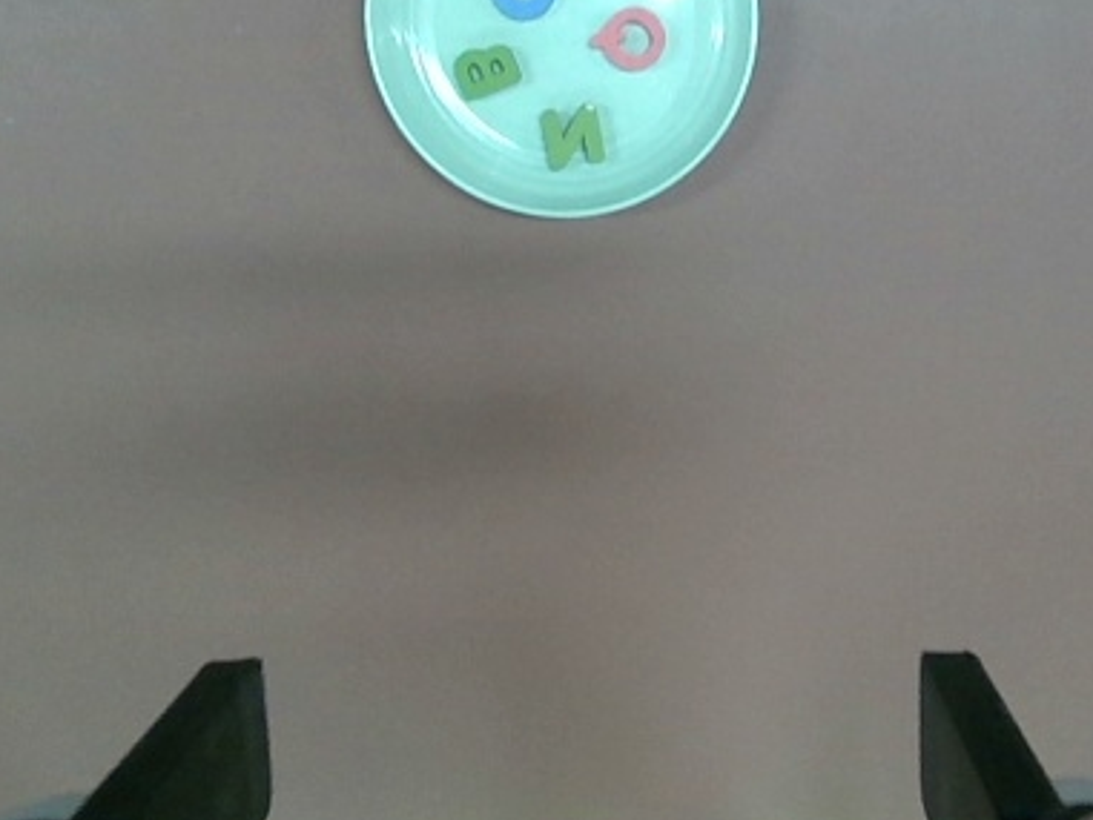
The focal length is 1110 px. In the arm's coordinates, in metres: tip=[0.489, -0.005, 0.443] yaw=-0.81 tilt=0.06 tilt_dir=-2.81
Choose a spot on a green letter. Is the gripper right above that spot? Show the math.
Green letter: at (575, 136)
Where the gripper would land: (660, 238)
Error right in the image ≈ -0.044 m
Error up in the image ≈ 0.056 m
Image right, in the arm's axes = (cos(yaw), sin(yaw)) = (cos(-0.81), sin(-0.81)) = (0.689, -0.724)
Image up, in the arm's axes = (-sin(yaw), cos(yaw)) = (0.724, 0.689)
Move = error right · image right + error up · image up = -0.044 · (0.689, -0.724) + 0.056 · (0.724, 0.689) = (0.010, 0.070) m
New position = tip + move = (0.489, -0.005) + (0.010, 0.070) = (0.499, 0.065) m
Distance to move = √(0.010² + 0.070²) = 0.071 m
Lined up (within 0.02 m)? 0.071 ≥ 0.02, so no
